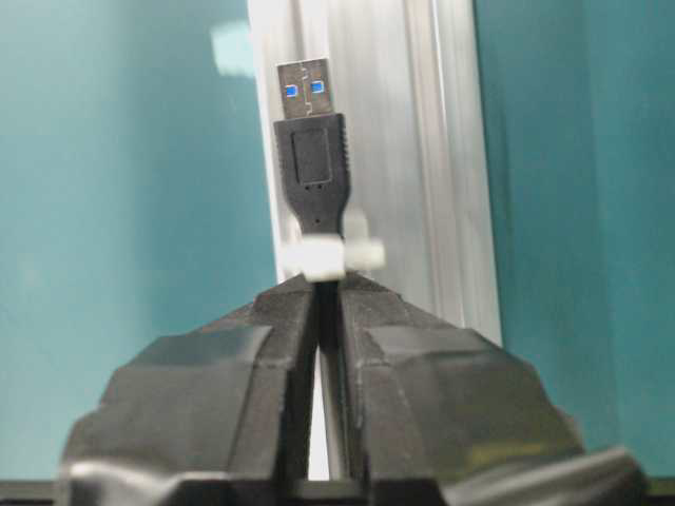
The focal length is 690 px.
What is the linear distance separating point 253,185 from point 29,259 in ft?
0.236

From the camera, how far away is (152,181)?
0.210 m

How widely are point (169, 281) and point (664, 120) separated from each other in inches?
6.54

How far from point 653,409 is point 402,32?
0.144 metres

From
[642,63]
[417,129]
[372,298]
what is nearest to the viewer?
[372,298]

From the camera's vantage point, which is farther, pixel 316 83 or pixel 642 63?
pixel 642 63

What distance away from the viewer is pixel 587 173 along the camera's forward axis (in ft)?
0.720

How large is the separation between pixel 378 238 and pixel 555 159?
68mm

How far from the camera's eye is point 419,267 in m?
0.197

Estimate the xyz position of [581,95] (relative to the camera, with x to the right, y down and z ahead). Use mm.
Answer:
(79, -54, 219)

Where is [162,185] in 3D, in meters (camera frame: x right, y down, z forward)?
(-0.052, -0.024, 0.210)

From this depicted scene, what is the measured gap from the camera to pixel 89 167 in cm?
20.8

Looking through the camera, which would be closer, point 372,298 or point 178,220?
point 372,298

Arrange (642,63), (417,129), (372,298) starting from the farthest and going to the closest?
(642,63)
(417,129)
(372,298)

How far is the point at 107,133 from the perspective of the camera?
0.683ft

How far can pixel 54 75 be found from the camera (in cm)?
20.6

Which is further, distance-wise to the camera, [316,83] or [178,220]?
[178,220]

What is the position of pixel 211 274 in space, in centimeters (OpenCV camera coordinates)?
(-3.8, 0.4, 21.2)

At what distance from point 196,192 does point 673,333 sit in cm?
16.0

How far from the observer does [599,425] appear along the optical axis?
222 millimetres

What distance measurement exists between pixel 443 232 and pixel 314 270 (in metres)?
0.062

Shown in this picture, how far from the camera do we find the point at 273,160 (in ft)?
0.686

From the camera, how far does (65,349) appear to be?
210mm
